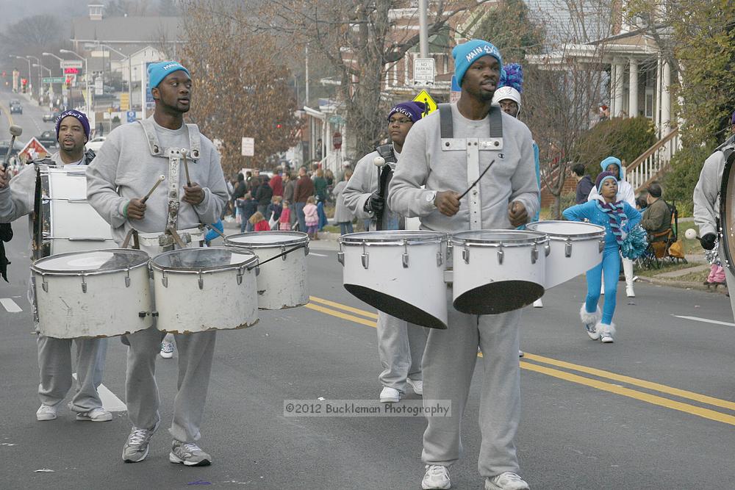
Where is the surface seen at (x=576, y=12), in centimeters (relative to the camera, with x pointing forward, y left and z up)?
(2792, -528, 587)

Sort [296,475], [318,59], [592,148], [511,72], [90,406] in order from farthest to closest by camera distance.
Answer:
1. [318,59]
2. [592,148]
3. [511,72]
4. [90,406]
5. [296,475]

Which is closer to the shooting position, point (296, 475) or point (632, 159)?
point (296, 475)

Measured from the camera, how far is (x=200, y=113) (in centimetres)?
4953

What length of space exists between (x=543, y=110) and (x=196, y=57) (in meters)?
27.5

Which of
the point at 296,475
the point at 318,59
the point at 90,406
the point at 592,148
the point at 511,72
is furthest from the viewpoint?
the point at 318,59

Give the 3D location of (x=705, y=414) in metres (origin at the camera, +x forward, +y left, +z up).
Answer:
(7.51, -2.29, -1.15)

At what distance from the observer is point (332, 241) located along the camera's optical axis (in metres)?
30.5

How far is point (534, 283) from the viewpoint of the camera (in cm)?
514

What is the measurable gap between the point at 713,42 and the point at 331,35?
52.0 feet

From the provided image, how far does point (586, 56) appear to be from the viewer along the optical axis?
2677cm

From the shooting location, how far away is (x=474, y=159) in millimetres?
5641

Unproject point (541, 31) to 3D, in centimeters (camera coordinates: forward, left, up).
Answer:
(2908, -457, 562)

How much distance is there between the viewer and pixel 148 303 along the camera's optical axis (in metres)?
5.64

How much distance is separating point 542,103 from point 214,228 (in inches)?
772

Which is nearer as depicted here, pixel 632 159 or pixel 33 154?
pixel 33 154

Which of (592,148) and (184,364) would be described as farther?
(592,148)

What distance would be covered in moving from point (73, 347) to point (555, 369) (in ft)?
14.7

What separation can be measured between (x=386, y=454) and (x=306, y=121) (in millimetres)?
64102

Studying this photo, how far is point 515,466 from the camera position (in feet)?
18.1

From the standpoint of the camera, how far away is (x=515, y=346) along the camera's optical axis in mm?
5516

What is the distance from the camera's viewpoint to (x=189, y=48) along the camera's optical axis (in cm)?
4981

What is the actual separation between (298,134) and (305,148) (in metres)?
14.4
